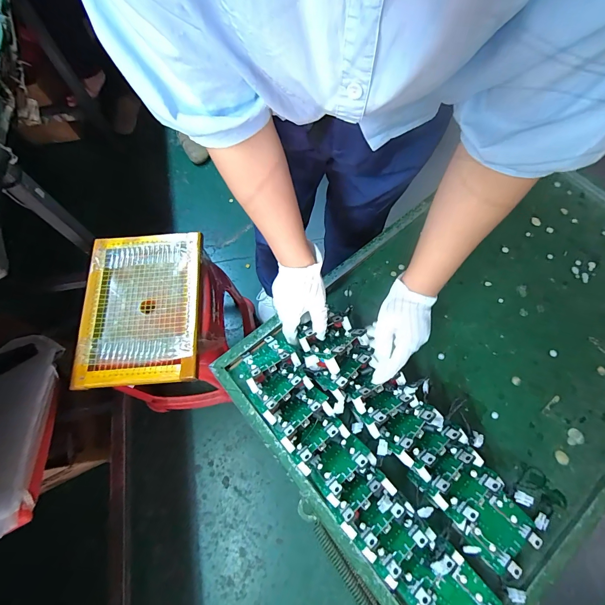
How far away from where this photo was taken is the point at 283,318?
0.506m

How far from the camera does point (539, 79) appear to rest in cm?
24.0

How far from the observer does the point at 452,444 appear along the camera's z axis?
467 mm

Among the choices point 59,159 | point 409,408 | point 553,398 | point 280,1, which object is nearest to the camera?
point 280,1

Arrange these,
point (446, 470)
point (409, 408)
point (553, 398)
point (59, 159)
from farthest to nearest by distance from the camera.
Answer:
point (59, 159), point (553, 398), point (409, 408), point (446, 470)

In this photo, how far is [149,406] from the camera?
102.6 centimetres

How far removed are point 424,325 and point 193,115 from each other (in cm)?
36.4

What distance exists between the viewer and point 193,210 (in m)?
1.343

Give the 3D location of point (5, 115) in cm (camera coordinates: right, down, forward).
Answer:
(-58.1, -36.7, 64.0)

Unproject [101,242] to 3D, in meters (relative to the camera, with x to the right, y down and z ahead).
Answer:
(-0.465, -0.137, 0.755)

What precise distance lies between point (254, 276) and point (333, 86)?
1035mm

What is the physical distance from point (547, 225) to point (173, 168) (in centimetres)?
138.4

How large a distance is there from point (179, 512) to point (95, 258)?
2.649ft

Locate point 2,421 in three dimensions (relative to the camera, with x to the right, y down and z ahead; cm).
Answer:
(-64.5, 25.6, 70.3)

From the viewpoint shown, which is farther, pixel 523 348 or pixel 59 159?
pixel 59 159

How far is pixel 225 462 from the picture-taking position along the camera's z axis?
3.378 feet

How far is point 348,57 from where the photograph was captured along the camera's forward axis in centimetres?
24.1

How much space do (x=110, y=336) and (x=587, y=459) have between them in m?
0.873

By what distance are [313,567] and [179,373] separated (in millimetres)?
735

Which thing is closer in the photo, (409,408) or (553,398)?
(409,408)

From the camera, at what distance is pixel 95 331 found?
27.54 inches

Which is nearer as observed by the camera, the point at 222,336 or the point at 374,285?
the point at 374,285

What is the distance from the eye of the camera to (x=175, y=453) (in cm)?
107.0
